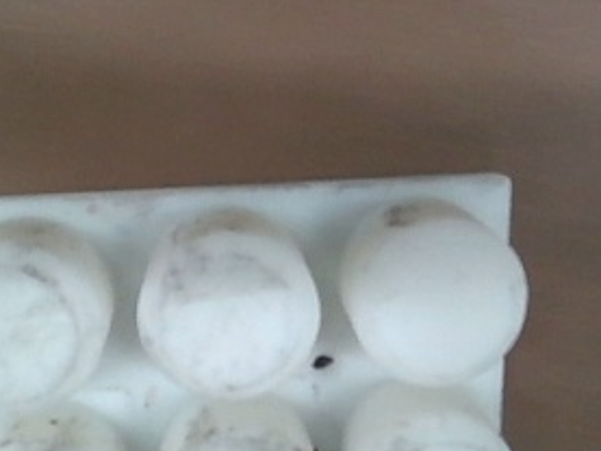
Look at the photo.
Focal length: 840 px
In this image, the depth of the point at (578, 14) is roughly 14 cm.
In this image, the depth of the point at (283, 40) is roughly 14 cm.
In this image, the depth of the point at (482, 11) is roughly 14 cm.
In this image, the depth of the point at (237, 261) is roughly 11 cm.
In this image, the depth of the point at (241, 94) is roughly 14 cm.
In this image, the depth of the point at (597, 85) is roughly 15 cm.
